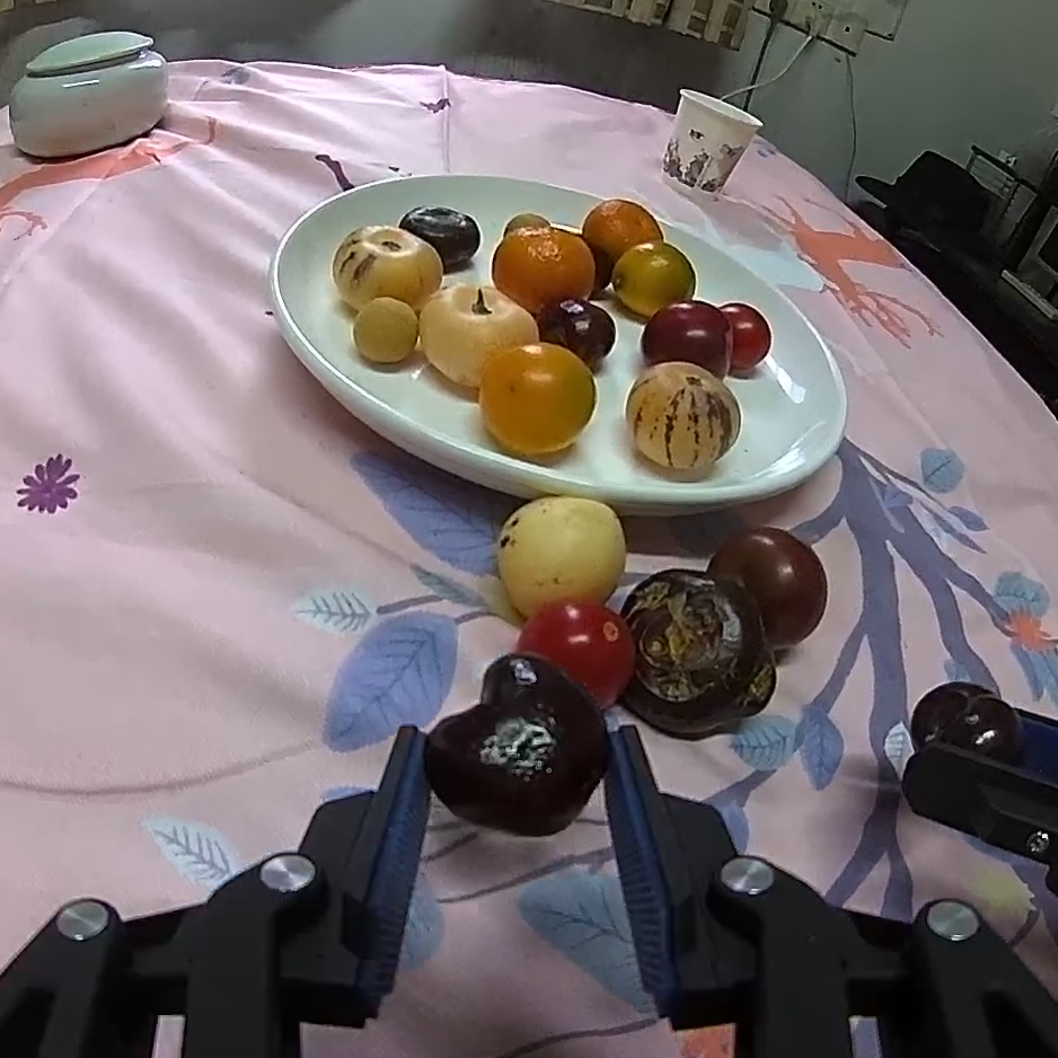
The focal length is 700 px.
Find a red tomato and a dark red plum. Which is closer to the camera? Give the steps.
Red tomato: at (575, 635), depth ≈ 16.8 cm
Dark red plum: at (773, 578), depth ≈ 19.5 cm
Compare the depths: 16.8 < 19.5
Closer to the camera: red tomato
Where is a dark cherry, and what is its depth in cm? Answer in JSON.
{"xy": [521, 765], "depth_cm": 11.5}
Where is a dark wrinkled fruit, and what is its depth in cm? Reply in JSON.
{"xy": [694, 652], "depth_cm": 18.1}
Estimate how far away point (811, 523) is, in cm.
26.2
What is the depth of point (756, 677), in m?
0.179
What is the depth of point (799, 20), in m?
0.926
